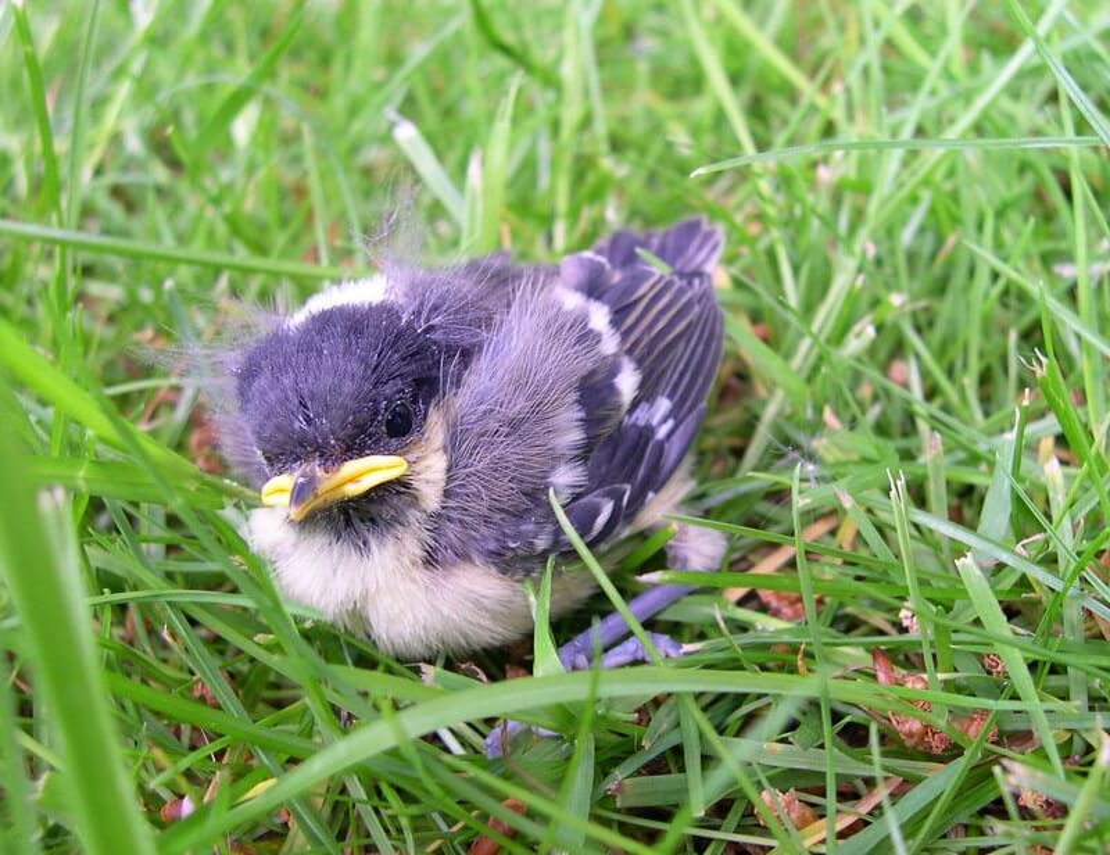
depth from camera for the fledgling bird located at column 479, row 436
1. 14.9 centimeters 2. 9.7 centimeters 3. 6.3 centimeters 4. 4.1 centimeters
1

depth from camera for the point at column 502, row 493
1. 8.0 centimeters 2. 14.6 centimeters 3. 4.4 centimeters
2

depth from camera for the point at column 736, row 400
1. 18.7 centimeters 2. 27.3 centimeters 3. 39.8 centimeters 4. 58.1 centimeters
1

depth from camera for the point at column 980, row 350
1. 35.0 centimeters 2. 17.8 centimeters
2

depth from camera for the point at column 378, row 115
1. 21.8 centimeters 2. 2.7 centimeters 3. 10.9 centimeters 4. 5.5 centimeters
1

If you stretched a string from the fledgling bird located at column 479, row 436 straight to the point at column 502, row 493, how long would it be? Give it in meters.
0.007 meters

